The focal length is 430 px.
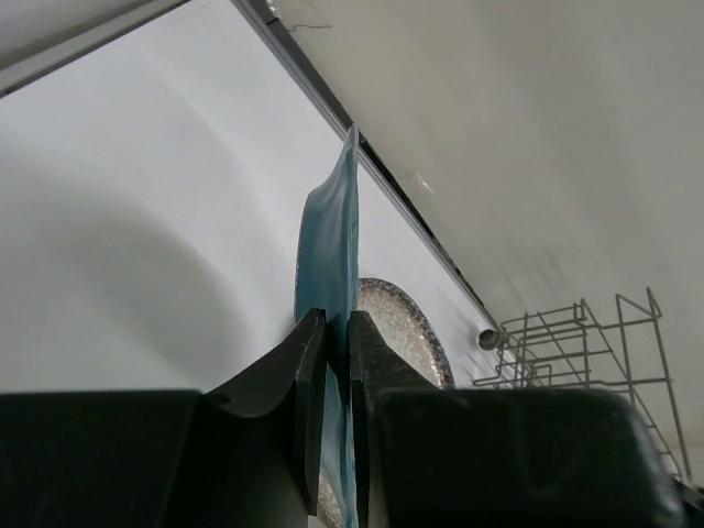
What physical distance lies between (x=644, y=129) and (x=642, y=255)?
20.5cm

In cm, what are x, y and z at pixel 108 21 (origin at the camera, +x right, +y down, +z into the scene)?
(-20.6, -20.8, 35.5)

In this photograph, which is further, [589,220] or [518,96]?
[589,220]

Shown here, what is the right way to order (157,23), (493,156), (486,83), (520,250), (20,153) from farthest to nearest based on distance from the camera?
(520,250) > (493,156) > (486,83) > (157,23) > (20,153)

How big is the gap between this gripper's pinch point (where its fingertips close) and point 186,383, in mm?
206

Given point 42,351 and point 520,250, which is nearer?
point 42,351

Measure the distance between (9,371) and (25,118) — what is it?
163 millimetres

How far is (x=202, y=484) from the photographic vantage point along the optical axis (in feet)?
0.125

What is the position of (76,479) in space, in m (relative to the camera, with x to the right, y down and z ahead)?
(-0.020, 0.015, 0.030)

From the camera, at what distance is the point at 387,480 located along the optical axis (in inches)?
1.19

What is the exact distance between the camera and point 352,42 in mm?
519

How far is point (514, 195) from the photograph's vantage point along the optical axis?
1.999 feet

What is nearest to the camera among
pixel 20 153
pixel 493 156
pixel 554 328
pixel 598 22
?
pixel 20 153

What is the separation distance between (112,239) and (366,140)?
1.297 feet

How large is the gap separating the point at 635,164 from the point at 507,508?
630 millimetres

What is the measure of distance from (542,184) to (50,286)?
56.5 cm

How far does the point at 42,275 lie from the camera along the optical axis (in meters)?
0.259

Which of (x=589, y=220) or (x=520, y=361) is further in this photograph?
(x=520, y=361)

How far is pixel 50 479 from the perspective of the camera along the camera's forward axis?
0.099ft

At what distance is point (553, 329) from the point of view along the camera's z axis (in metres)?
0.762

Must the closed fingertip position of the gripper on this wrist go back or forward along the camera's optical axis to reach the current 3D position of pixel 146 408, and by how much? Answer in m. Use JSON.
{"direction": "back", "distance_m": 0.116}

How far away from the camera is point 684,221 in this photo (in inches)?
22.52

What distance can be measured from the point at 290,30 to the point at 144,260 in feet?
1.208

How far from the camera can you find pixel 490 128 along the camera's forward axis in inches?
21.69

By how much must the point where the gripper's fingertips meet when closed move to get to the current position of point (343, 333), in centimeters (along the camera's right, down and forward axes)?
(0.2, 0.4, -1.2)

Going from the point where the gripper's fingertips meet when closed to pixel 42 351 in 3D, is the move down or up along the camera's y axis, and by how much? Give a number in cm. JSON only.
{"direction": "down", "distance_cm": 3.1}

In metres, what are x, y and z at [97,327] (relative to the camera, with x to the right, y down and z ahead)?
(-0.166, 0.037, 0.274)
